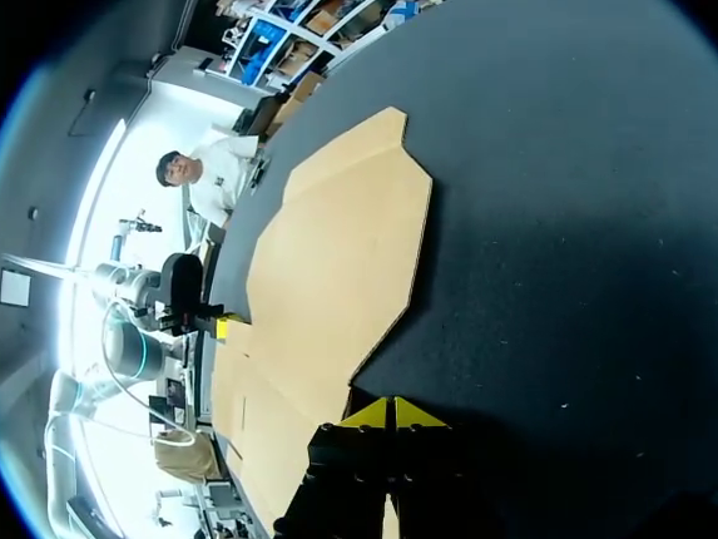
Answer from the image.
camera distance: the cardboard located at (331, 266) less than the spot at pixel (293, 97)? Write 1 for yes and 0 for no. 1
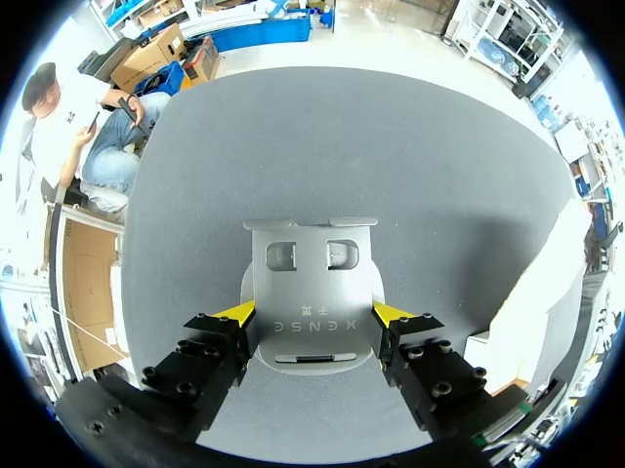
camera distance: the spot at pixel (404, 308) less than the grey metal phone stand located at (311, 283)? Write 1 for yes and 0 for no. 0
